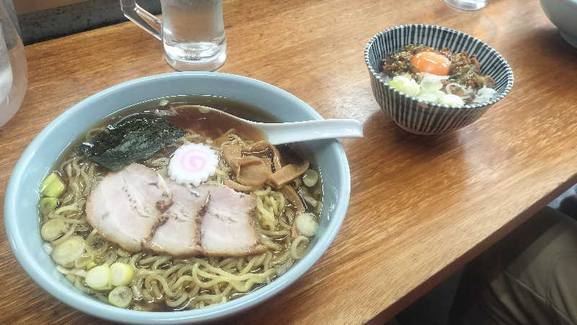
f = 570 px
A gripper closing on the small patterned bowl at <424, 109> needs an opening of about 11 cm.
Seen from the camera, of the raw egg yolk at <431, 63> and the nori seaweed sheet at <130, 140> the further one is the raw egg yolk.
Judging from the image, the raw egg yolk at <431, 63> is about 3 cm long.
